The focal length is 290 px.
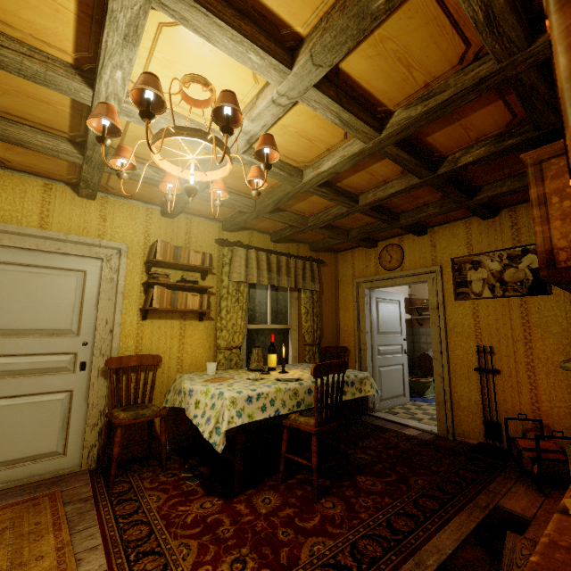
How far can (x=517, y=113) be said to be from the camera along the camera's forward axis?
2.02 metres

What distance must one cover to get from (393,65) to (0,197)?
11.5 feet

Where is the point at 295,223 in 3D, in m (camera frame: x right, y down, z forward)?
(0.14, -0.84, 3.85)

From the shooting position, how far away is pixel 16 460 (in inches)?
103

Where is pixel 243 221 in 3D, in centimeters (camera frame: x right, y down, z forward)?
(-56, -84, 376)

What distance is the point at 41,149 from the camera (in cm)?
228

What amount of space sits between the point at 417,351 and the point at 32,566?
6.98 metres

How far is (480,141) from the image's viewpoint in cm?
232

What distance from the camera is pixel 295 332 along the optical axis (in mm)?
4699

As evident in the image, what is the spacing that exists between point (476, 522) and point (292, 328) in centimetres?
307

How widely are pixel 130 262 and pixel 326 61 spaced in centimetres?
287

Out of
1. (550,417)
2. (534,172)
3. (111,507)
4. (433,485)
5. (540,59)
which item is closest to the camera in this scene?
(540,59)

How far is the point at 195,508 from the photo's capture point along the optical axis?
88.0 inches

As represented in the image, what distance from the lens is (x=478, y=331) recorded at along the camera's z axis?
3.61 meters

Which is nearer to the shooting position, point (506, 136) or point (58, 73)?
point (58, 73)

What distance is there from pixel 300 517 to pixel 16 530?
198cm

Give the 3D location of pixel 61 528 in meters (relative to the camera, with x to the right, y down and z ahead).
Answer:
(-1.57, 1.70, 2.00)

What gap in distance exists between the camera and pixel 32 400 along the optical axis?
272 centimetres

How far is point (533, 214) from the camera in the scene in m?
2.05

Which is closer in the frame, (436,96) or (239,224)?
(436,96)

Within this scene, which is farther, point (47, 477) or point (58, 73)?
point (47, 477)

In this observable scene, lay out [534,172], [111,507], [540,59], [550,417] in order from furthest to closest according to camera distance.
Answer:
1. [550,417]
2. [111,507]
3. [534,172]
4. [540,59]

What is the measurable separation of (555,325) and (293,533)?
10.8ft
